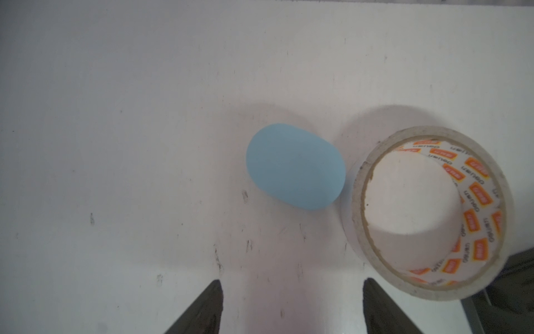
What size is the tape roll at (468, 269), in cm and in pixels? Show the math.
Actual size ≈ 9.5 cm
Edges: (378, 272), (487, 152)
Size in pixels = √((487 - 378)² + (272 - 152)²) = 162 px
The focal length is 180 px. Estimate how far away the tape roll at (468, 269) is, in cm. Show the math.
Distance = focal length · actual size / size in pixels = 180 · 9.5 / 162 = 10.6 cm
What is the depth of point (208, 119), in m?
0.140
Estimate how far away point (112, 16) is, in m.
0.150
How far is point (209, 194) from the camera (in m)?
0.134
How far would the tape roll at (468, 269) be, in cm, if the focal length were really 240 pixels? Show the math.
Distance = focal length · actual size / size in pixels = 240 · 9.5 / 162 = 14.1 cm
